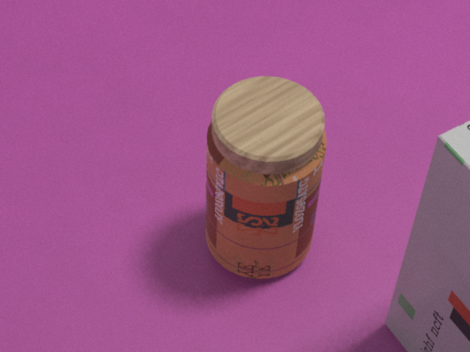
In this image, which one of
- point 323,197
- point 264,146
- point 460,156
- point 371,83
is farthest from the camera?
point 371,83

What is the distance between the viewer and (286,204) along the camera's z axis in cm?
59.8

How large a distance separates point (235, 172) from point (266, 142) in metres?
0.03

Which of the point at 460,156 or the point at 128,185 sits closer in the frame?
the point at 460,156

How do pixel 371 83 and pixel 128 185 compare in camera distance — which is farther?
pixel 371 83

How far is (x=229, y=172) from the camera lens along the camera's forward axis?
58.5cm

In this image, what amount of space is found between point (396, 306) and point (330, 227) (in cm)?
8.7

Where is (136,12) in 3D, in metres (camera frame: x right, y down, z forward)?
(-0.076, -0.126, 0.808)

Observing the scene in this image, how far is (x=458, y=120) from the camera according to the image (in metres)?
0.75

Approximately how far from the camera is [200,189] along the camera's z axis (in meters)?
0.71

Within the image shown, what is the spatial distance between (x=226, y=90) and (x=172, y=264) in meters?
0.13

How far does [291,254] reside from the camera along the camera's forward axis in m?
0.65

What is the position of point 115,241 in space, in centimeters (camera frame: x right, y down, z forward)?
(-7.7, 4.3, 67.8)

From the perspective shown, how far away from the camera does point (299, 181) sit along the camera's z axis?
586 millimetres

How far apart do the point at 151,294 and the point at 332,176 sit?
0.15 meters

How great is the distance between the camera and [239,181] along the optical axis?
22.99 inches

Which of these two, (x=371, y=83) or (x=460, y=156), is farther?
(x=371, y=83)

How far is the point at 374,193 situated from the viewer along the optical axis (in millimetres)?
708

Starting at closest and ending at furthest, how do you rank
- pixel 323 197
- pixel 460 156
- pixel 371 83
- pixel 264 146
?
pixel 460 156, pixel 264 146, pixel 323 197, pixel 371 83

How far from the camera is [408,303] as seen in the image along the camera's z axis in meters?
0.61

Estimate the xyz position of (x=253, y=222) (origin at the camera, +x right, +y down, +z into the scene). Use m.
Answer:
(0.011, 0.027, 0.609)

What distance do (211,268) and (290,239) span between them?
0.07 m

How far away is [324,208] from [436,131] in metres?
0.11
